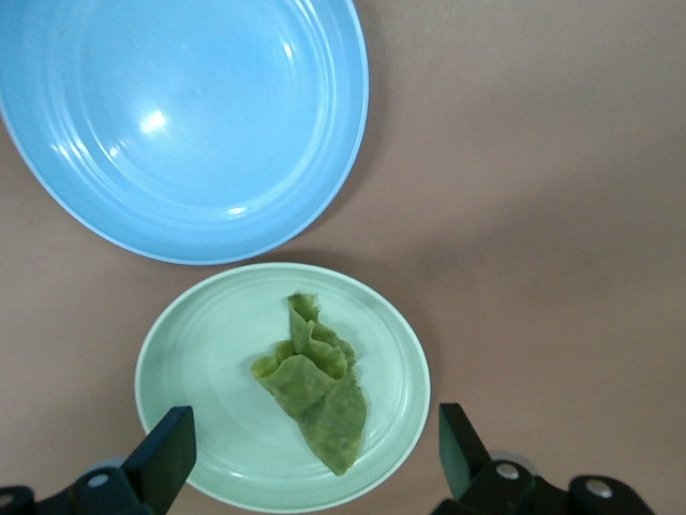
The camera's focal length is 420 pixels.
Q: Is it the lettuce @ 317,381 or the green plate @ 193,354 that's closer to the gripper fingers?
1) the green plate
2) the lettuce
A: 2)
